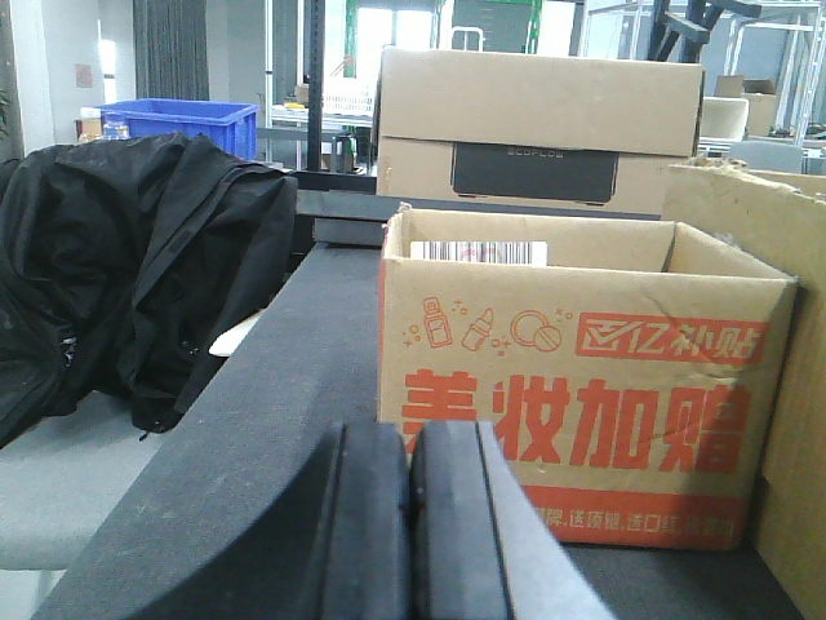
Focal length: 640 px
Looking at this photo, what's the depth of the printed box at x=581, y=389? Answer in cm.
33.4cm
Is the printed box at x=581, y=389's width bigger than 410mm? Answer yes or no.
no
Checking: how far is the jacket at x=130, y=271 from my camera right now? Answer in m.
1.078m
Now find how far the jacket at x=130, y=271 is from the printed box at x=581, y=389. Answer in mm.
926mm
